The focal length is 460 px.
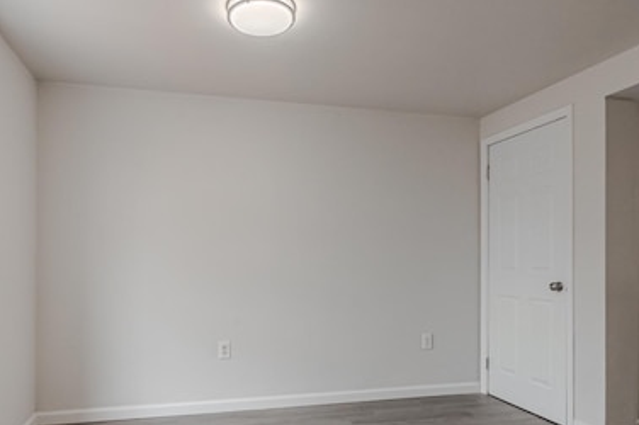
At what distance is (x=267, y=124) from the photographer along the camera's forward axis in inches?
146

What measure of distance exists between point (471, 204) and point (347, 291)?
4.57ft

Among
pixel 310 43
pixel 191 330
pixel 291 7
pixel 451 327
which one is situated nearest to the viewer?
pixel 291 7

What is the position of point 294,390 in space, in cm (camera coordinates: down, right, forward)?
(143, -21, 358)

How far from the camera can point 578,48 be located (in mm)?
3033

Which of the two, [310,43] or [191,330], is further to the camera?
[191,330]

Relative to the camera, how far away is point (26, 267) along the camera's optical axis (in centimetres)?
283

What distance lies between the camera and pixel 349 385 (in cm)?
373

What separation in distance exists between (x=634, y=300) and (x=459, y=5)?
2.20 m

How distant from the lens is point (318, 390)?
11.9 feet

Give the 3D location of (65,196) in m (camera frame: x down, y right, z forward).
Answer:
(-0.11, -1.85, 3.15)

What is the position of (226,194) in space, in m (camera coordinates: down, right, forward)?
(-0.13, -0.74, 3.53)

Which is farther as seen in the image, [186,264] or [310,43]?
[186,264]

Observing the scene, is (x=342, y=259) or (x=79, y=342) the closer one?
(x=79, y=342)

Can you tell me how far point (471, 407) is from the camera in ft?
12.1

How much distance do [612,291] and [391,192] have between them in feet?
5.57

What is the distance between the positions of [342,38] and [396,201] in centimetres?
167

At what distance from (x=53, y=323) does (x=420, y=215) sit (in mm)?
3061

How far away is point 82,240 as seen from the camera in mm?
3167

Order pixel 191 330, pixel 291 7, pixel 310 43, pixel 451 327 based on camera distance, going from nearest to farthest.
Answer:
pixel 291 7, pixel 310 43, pixel 191 330, pixel 451 327

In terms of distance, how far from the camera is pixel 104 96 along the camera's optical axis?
130 inches

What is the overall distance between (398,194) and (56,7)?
282cm

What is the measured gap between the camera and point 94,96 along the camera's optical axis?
129 inches
